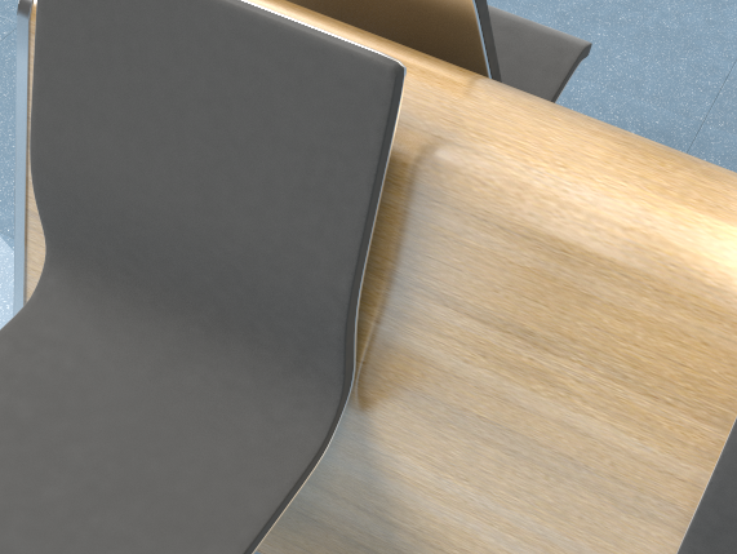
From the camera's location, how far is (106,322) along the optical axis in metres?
1.66

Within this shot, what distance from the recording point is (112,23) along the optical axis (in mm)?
1402

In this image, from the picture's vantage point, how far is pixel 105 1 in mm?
1395

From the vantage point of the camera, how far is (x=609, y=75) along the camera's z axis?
2556 mm

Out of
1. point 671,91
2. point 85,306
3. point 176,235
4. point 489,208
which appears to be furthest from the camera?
point 671,91

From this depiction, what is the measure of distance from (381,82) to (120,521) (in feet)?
2.09

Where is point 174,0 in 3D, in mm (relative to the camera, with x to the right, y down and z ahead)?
(-225, -322, 1346)

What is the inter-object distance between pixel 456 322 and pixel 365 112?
31 cm

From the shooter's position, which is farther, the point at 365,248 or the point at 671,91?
the point at 671,91

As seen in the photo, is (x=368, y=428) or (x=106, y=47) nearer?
(x=106, y=47)

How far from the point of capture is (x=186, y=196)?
1.46m

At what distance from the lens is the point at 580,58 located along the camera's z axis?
1998mm

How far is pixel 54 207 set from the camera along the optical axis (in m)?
1.60

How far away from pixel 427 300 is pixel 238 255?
25 centimetres

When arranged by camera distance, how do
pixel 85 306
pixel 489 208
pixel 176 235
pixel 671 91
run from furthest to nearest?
pixel 671 91, pixel 85 306, pixel 176 235, pixel 489 208

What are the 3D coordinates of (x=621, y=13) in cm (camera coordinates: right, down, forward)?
(61, -63, 269)

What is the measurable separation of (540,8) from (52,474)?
1.70 m

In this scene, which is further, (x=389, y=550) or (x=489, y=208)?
(x=389, y=550)

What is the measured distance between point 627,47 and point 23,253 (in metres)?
1.49

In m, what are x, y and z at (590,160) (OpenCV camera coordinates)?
(0.26, -0.13, 1.31)

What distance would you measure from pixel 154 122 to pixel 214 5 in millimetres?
185

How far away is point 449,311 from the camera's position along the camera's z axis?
4.70ft

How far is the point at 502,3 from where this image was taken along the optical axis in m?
2.71
